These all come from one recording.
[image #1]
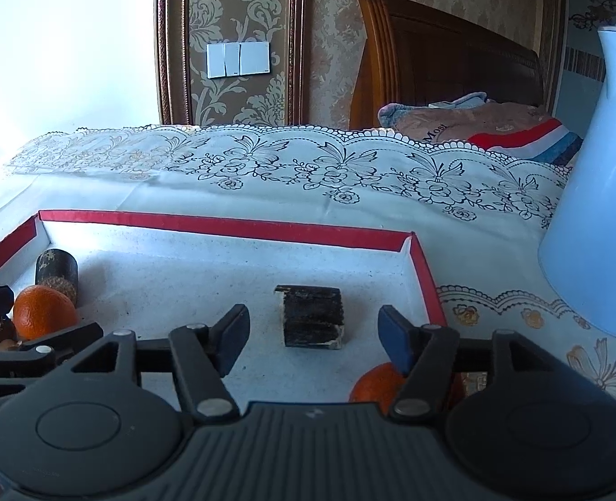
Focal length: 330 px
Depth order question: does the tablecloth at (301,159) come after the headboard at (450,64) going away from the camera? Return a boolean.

false

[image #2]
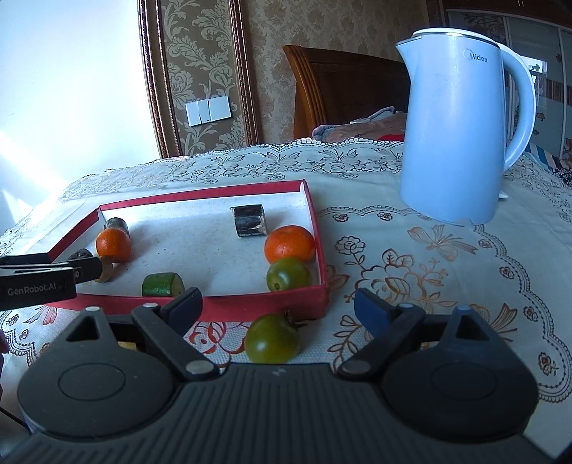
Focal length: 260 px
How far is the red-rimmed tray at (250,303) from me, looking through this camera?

172 millimetres

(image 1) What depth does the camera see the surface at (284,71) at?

844 millimetres

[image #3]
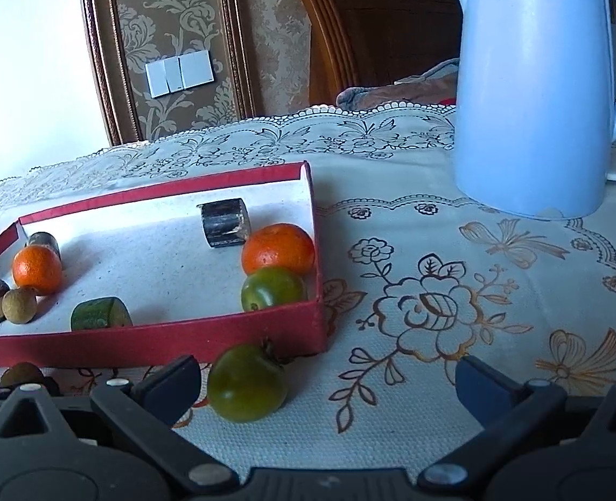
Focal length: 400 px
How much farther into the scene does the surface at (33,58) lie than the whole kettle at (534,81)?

455 millimetres

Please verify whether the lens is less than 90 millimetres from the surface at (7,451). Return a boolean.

true

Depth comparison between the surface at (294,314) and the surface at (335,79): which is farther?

the surface at (335,79)

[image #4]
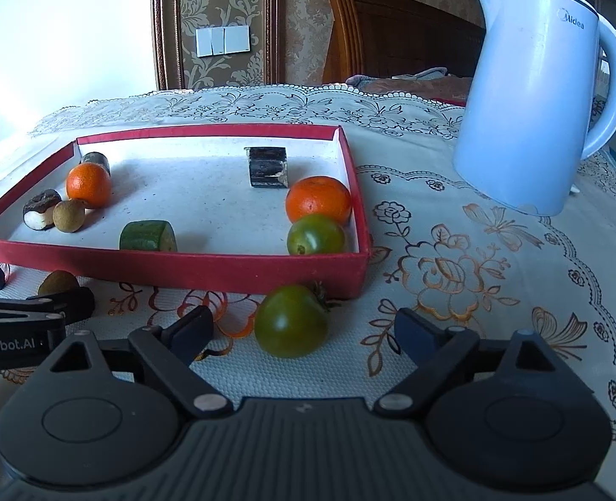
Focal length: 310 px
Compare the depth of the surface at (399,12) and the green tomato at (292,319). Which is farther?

the surface at (399,12)

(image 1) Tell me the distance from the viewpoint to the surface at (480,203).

333 millimetres

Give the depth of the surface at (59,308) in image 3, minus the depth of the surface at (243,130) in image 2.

-781 millimetres

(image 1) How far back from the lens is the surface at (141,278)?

218 millimetres

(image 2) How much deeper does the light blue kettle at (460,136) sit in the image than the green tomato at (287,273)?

40 millimetres

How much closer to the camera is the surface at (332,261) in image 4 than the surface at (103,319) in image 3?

35 millimetres

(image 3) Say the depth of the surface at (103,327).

187 millimetres

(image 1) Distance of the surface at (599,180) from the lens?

173 millimetres

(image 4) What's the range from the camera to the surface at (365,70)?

1050 millimetres

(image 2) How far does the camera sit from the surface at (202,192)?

338 millimetres

